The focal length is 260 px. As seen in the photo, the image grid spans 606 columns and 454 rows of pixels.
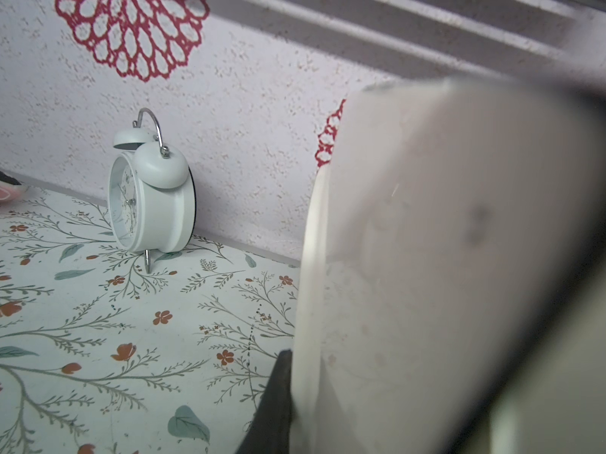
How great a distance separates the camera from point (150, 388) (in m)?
0.20

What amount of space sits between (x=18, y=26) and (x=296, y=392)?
1.802ft

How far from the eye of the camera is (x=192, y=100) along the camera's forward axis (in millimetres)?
356

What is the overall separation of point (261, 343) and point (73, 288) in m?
0.19

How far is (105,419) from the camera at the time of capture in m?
0.18

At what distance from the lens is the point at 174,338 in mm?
241

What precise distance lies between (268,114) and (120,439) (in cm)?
33.7

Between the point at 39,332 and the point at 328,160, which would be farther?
the point at 328,160

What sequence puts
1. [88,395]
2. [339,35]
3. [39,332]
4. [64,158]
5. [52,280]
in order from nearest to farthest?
[88,395] < [39,332] < [52,280] < [339,35] < [64,158]

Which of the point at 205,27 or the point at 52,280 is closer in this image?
the point at 52,280

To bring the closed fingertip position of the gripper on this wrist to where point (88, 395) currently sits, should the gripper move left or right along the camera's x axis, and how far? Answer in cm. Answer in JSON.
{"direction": "left", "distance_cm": 15.5}

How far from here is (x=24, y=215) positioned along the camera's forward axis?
32.6cm

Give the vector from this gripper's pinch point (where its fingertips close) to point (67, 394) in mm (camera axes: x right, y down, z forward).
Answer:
(-167, 62, 91)

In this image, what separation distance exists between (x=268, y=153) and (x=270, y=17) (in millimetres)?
154

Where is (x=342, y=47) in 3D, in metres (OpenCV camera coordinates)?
(0.049, -0.209, 0.307)

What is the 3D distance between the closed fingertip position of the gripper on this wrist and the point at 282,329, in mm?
191

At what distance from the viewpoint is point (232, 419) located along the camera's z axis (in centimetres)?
19.7

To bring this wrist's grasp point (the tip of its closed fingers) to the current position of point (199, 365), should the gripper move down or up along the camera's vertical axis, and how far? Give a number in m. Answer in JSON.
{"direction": "down", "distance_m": 0.064}

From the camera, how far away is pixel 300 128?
35.4 centimetres

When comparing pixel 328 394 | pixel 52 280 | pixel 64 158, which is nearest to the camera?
pixel 328 394

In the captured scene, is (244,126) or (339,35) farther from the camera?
(244,126)

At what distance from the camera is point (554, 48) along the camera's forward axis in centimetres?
27.7

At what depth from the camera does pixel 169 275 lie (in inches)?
11.90

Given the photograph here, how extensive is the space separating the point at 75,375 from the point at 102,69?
361mm

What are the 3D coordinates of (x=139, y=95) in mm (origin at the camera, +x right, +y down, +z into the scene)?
(-230, -174, 362)

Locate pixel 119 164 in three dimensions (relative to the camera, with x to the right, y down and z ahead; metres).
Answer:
(-0.207, -0.067, 0.292)

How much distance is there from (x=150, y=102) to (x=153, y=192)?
18.3cm
